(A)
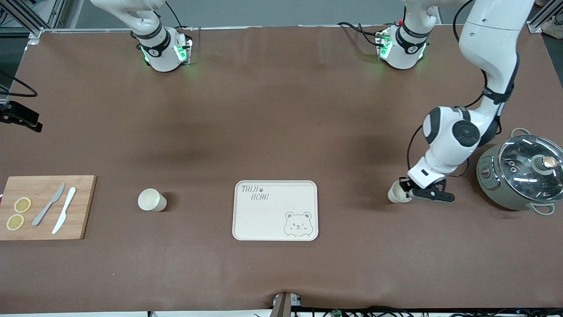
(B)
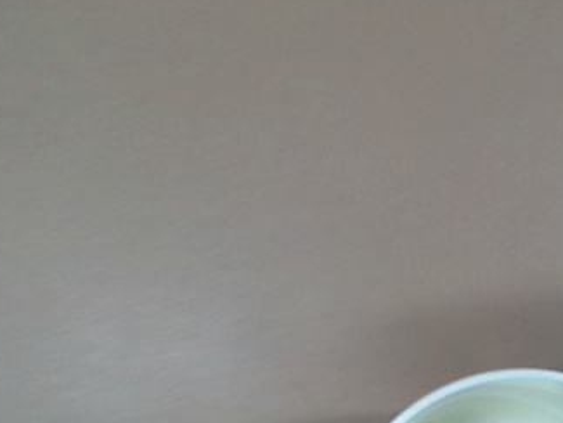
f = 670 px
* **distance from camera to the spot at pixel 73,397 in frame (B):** 23 cm.
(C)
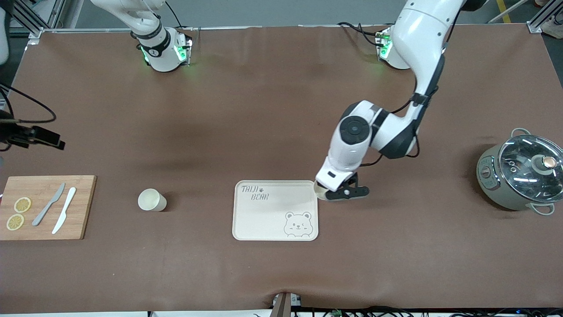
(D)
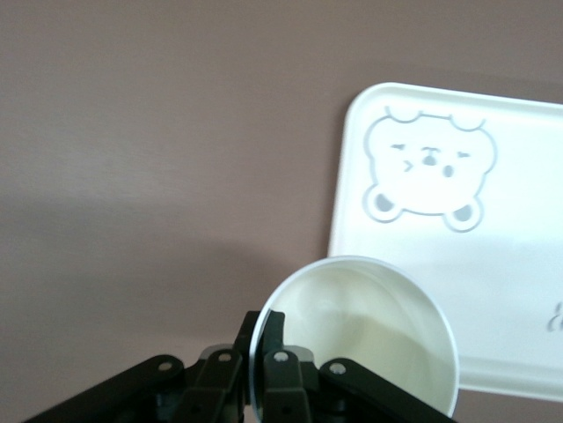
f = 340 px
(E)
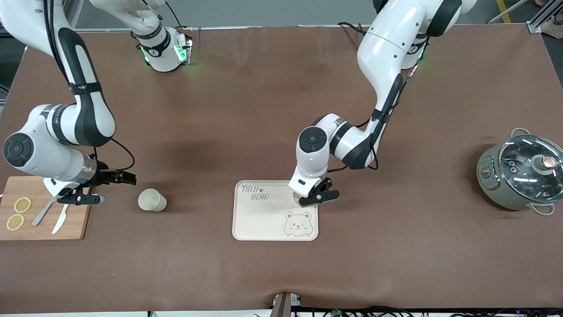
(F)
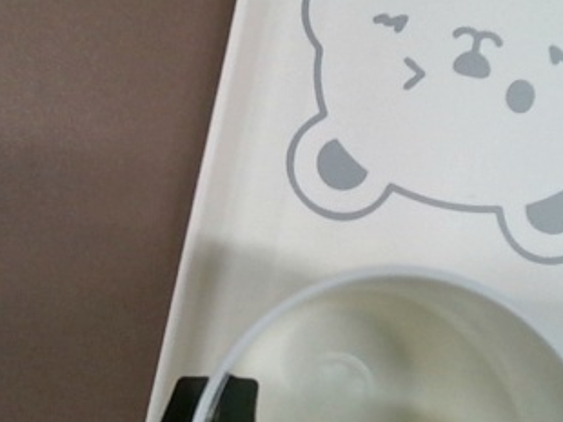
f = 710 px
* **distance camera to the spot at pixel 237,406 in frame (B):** 22 cm.
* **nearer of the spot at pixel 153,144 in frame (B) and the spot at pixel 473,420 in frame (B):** The spot at pixel 473,420 in frame (B).
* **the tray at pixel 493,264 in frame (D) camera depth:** 26 cm.
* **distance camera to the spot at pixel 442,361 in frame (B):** 21 cm.
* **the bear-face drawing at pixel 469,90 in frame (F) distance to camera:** 21 cm.
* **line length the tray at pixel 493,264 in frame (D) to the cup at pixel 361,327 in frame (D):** 14 cm.
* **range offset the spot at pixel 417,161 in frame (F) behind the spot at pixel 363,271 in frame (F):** 3 cm.
